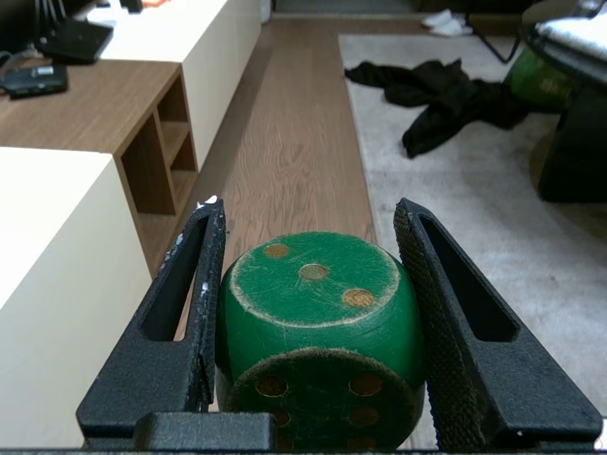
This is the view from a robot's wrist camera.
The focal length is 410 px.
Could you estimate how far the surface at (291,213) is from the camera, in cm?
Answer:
116.0 centimeters
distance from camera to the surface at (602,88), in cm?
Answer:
82.4 centimeters
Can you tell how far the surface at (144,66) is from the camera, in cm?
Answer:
83.5 centimeters
